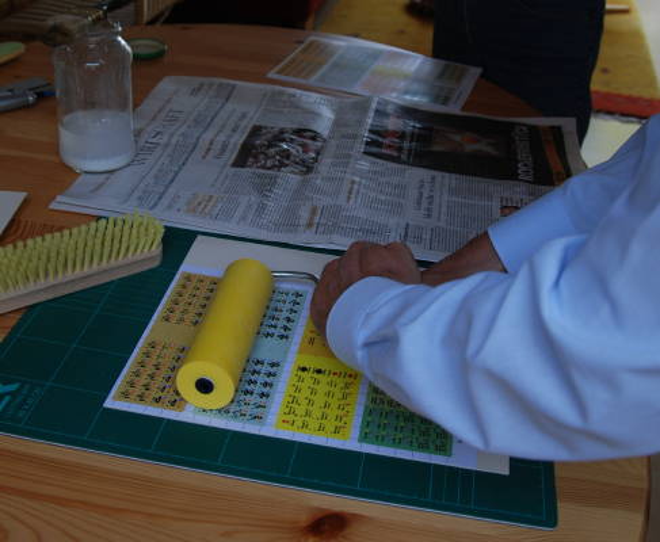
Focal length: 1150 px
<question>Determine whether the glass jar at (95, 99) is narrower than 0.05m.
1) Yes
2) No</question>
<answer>2</answer>
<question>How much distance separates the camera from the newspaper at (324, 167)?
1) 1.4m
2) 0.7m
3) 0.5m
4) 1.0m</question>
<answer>1</answer>
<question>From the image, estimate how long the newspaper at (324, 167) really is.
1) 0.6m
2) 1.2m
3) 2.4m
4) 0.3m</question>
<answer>1</answer>
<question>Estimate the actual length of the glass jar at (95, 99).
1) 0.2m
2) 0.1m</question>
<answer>1</answer>
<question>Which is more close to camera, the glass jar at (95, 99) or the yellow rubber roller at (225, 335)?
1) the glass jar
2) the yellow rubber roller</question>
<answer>2</answer>
